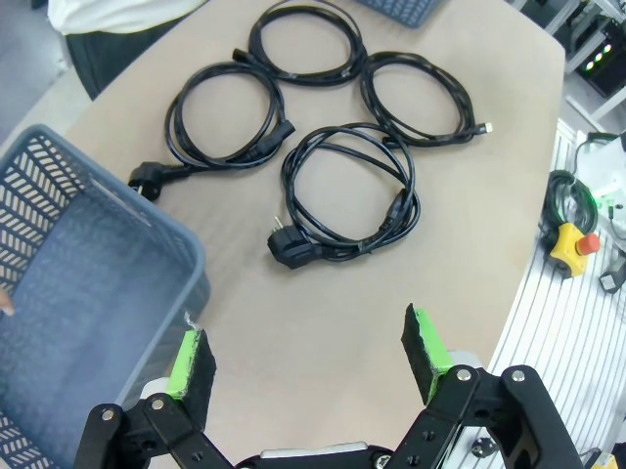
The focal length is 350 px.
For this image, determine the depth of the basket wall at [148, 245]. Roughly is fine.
347 mm
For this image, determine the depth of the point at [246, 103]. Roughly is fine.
415 mm
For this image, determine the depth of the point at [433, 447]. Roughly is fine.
69 mm
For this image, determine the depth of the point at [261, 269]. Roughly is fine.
361 mm
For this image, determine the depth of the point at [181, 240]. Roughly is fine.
252 mm
